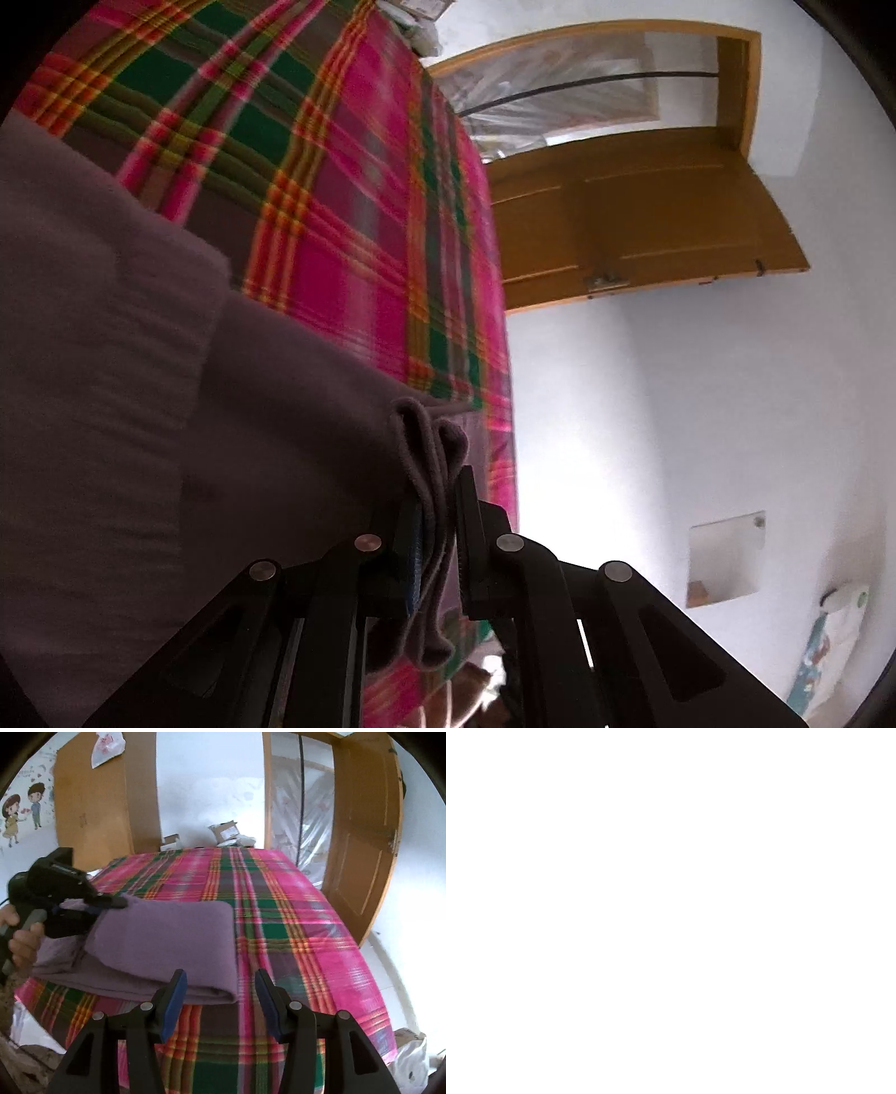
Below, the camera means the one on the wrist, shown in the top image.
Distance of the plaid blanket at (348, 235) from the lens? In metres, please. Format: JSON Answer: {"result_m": 0.208}
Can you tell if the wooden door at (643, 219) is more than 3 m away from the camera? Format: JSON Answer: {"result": false}
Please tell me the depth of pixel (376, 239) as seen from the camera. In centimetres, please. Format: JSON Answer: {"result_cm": 23.9}
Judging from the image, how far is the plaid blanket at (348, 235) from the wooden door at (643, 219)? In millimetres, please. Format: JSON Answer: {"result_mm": 1541}
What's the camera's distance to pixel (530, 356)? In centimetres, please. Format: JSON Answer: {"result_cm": 160.9}
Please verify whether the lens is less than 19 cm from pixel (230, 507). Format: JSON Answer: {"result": true}
